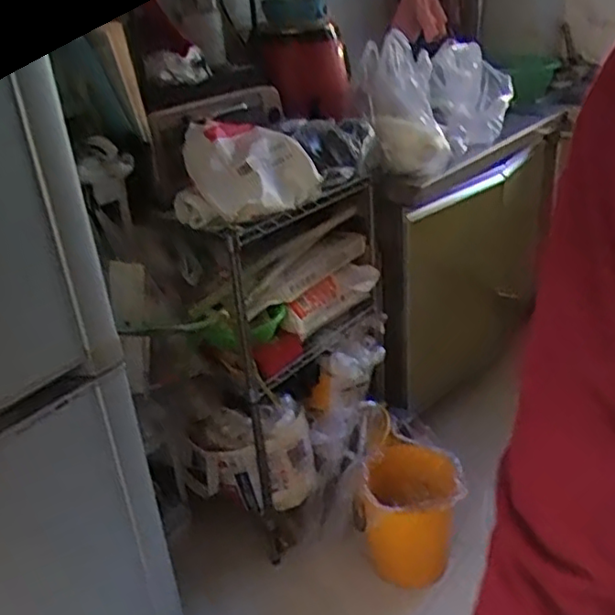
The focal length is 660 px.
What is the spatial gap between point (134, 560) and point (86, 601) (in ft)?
0.302

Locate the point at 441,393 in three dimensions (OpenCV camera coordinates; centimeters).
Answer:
(34.4, 22.2, 168.7)

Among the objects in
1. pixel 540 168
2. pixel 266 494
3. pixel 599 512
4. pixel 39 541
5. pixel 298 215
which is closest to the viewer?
pixel 599 512

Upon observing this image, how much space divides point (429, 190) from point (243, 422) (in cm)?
60.9

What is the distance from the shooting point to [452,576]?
1.408 m

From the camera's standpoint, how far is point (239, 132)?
1083 millimetres

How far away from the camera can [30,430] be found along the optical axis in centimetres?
74.5

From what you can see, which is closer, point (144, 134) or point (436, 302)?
point (144, 134)

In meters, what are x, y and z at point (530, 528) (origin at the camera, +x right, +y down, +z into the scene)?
(0.117, 0.116, 0.345)

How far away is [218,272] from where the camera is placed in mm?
1290

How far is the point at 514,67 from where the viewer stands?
5.787 feet

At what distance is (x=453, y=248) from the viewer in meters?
1.594

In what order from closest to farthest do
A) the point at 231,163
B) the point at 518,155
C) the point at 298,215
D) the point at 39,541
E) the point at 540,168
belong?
the point at 39,541 → the point at 231,163 → the point at 298,215 → the point at 518,155 → the point at 540,168

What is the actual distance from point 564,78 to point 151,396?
1.417 meters

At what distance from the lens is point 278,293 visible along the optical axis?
4.190 feet

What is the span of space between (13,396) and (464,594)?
1051mm

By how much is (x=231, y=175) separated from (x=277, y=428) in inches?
22.39

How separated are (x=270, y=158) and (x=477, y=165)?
0.575m

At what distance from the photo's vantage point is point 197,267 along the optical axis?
122.6cm

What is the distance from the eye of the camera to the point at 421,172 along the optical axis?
1.299 meters

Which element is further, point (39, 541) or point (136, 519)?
point (136, 519)

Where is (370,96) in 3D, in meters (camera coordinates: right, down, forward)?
(0.118, -0.398, 1.244)

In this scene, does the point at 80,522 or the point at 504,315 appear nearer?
the point at 80,522
